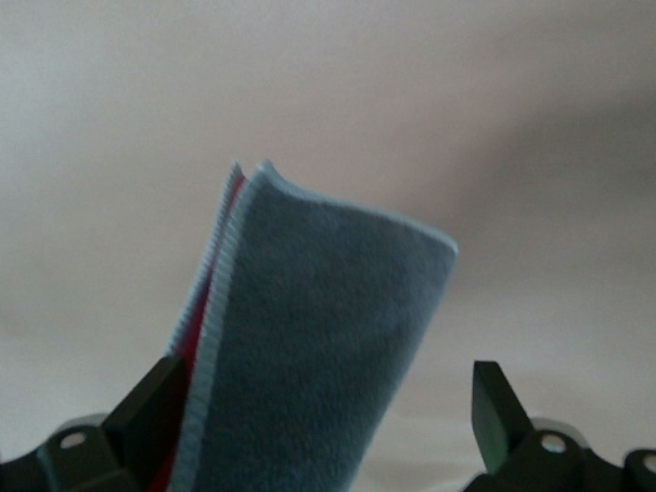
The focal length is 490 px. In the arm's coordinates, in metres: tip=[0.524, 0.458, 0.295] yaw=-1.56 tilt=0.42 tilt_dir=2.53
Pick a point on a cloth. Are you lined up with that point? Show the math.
Cloth: at (316, 294)
Where the gripper would land: (358, 308)
Offset right in the image ≈ -0.015 m
Offset up in the image ≈ 0.008 m
Image right, in the arm's axes = (cos(yaw), sin(yaw)) = (cos(-1.56), sin(-1.56)) = (0.011, -1.000)
Image up, in the arm's axes = (-sin(yaw), cos(yaw)) = (1.000, 0.011)
Move = offset right × image right + offset up × image up = -0.015 × (0.011, -1.000) + 0.008 × (1.000, 0.011) = (0.008, 0.015) m
Target = tip + move = (0.524, 0.458) + (0.008, 0.015) = (0.532, 0.473) m
Length of the move = √(0.008² + 0.015²) = 0.017 m
Lined up (within 0.02 m)? 0.017 < 0.02, so yes
